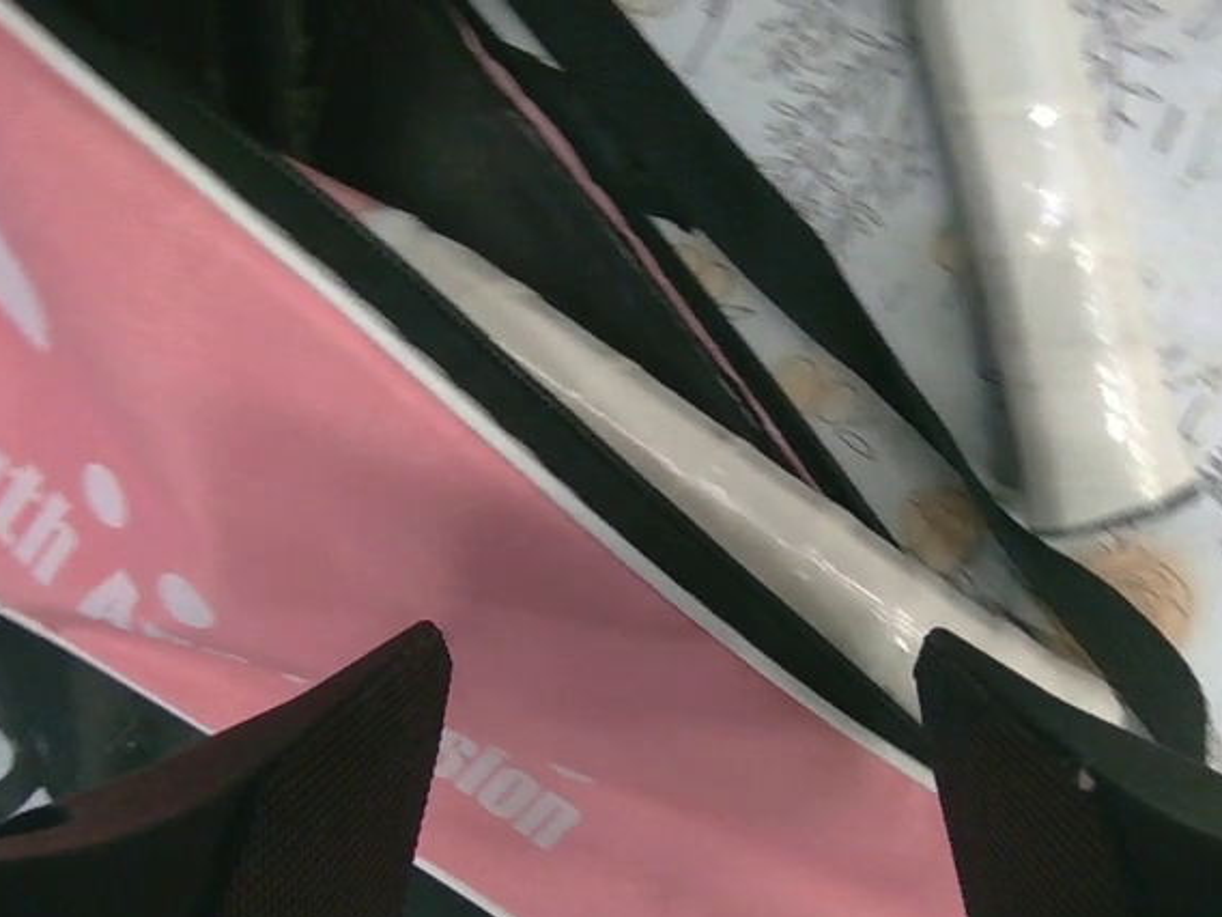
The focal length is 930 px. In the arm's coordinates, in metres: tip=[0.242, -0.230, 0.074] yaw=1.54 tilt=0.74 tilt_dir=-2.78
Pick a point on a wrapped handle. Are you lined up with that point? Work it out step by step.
Wrapped handle: at (730, 506)
Spot straight below the gripper: (705, 625)
Error right in the picture ≈ 0.001 m
Error up in the picture ≈ 0.019 m
Picture right, in the arm's axes = (cos(yaw), sin(yaw)) = (cos(1.54), sin(1.54)) = (0.031, 1.000)
Picture up, in the arm's axes = (-sin(yaw), cos(yaw)) = (-1.000, 0.031)
Move = error right × picture right + error up × picture up = 0.001 × (0.031, 1.000) + 0.019 × (-1.000, 0.031) = (-0.019, 0.002) m
New position = tip + move = (0.242, -0.230) + (-0.019, 0.002) = (0.223, -0.228) m
Length of the move = √((-0.019)² + 0.002²) = 0.019 m
Lined up (within 0.02 m)? 0.019 < 0.02, so yes
